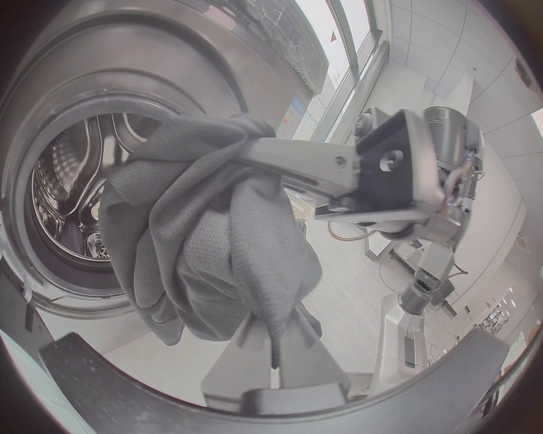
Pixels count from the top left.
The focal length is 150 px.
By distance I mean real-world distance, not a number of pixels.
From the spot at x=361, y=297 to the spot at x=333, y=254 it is 46 centimeters.
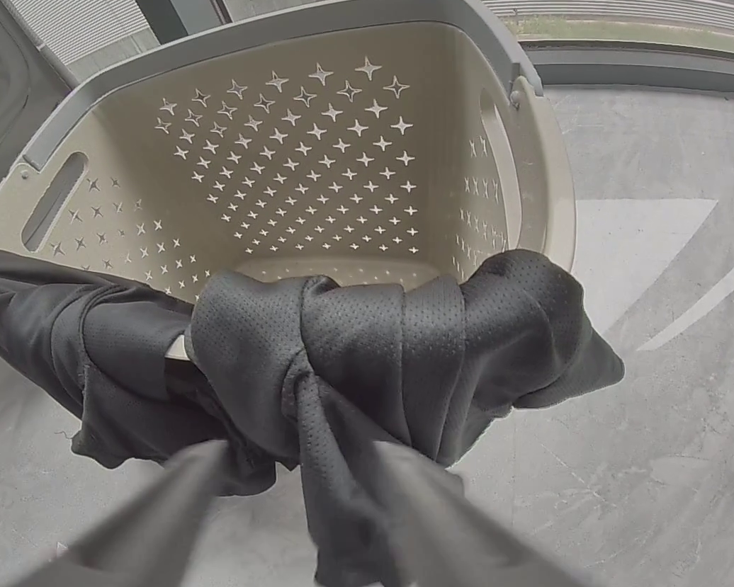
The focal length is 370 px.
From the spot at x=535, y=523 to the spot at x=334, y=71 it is 49 centimeters.
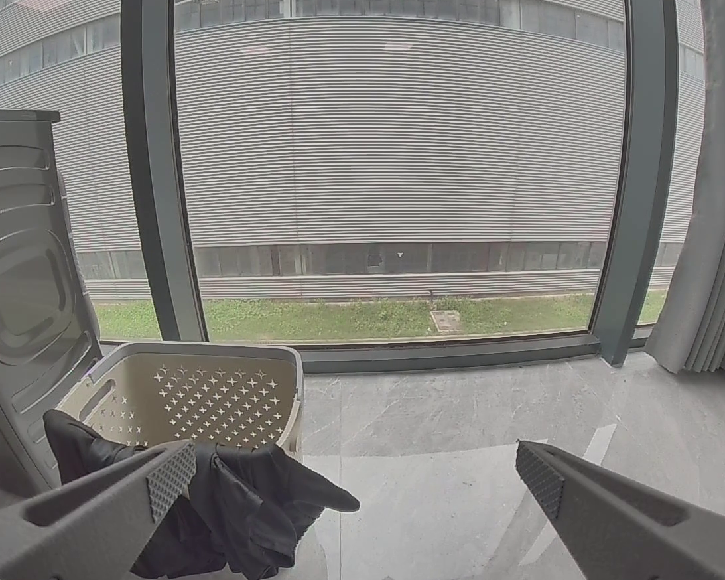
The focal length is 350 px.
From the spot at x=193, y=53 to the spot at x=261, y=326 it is 87 centimeters.
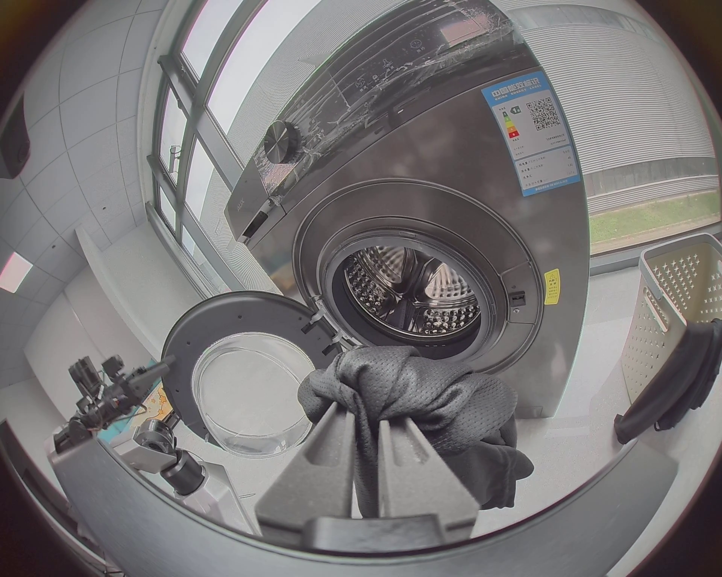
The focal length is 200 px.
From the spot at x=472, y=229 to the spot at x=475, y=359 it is 26 centimeters.
